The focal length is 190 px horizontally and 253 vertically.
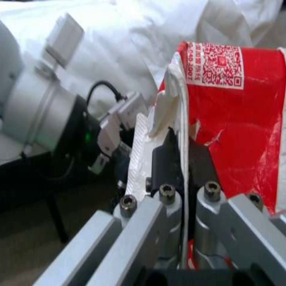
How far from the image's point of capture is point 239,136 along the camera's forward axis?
5.88 inches

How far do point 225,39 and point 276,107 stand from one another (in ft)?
1.07

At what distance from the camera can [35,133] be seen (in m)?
0.24

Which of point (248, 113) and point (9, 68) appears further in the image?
point (9, 68)

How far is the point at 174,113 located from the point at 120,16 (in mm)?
405

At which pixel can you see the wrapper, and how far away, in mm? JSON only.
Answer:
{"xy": [241, 131], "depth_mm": 150}

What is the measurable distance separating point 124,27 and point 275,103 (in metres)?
0.39

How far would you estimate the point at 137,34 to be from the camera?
45.0 cm

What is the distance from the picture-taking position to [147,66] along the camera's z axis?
0.46m

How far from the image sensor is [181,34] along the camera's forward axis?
0.39 m

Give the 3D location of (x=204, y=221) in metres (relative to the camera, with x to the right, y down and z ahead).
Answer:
(0.029, 0.028, 0.089)

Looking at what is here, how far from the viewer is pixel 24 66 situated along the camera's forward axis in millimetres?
236

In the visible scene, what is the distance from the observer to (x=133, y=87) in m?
0.48

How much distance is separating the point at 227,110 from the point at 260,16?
548 millimetres

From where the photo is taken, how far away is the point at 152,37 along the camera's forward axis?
0.43 m

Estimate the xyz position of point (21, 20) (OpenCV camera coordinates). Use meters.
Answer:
(-0.282, -0.215, 0.472)

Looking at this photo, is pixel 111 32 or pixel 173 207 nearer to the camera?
pixel 173 207

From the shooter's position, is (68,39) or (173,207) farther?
(68,39)
